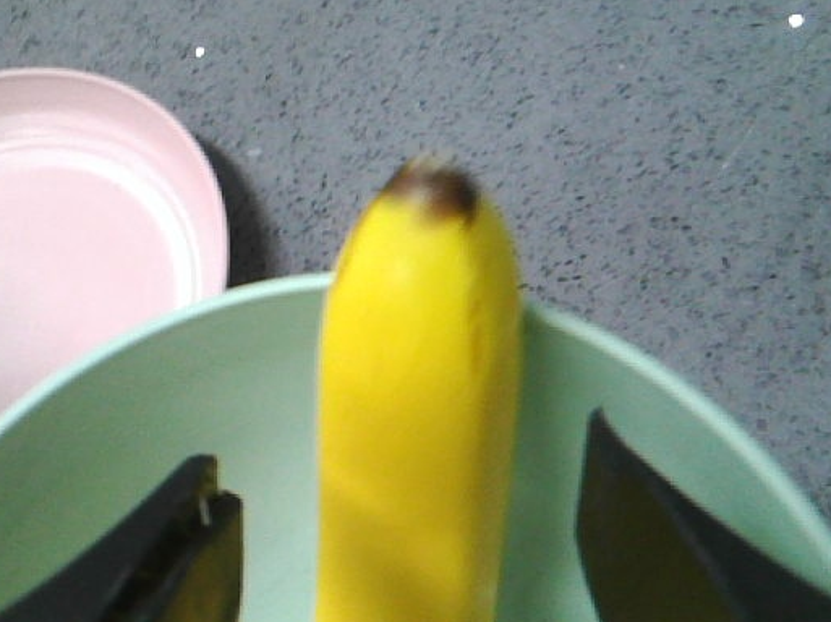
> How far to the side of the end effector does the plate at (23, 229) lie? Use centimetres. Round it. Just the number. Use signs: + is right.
-15
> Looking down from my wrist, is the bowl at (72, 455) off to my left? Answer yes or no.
yes
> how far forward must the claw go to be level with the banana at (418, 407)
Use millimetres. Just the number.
25
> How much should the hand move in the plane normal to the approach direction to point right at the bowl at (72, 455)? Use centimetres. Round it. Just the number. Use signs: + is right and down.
-8, 3
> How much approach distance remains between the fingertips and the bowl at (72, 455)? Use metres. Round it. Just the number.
0.06
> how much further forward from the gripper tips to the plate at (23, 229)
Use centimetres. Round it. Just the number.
20
